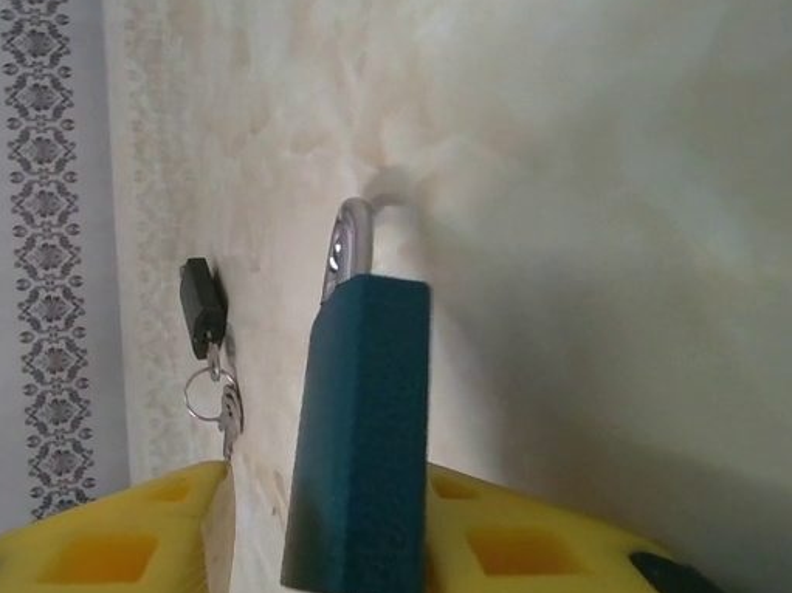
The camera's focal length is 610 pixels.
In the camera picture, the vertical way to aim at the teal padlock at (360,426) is up.
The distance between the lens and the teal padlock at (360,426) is 7 centimetres.
